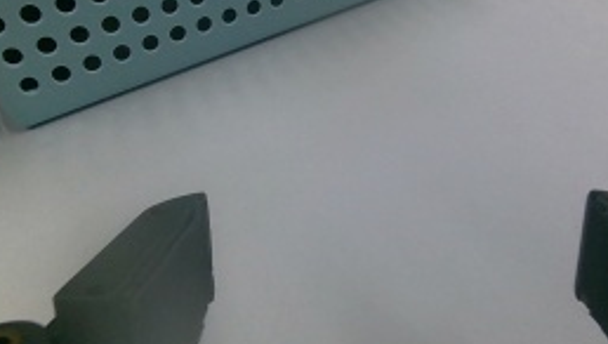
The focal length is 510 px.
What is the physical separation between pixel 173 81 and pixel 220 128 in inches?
2.10

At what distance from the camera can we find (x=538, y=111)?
0.775ft

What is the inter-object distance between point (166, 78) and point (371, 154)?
13.1cm

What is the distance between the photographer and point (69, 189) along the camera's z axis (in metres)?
0.24

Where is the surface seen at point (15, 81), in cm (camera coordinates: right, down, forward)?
(-13.2, -4.2, 25.0)

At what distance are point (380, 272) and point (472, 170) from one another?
0.07 metres

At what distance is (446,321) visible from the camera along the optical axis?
166mm

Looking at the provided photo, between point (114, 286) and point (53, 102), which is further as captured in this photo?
point (53, 102)

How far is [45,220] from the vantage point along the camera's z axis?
0.738ft

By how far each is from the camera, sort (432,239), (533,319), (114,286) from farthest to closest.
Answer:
1. (432,239)
2. (533,319)
3. (114,286)

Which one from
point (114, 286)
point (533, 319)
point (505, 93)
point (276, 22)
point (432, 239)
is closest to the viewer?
point (114, 286)

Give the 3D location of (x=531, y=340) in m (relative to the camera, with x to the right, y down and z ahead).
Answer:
(0.073, 0.054, 0.157)

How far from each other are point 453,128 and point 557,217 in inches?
2.58

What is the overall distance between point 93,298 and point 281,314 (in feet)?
0.39

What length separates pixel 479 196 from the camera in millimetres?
203

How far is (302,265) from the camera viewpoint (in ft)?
0.63

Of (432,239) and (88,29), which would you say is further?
(88,29)

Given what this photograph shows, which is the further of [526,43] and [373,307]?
[526,43]

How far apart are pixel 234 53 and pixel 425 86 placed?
0.373 feet

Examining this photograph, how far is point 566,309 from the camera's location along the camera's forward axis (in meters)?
0.16

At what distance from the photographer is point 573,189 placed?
199 millimetres

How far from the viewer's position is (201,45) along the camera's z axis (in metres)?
0.29

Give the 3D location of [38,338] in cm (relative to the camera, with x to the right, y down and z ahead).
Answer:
(-3.2, 2.1, 6.5)
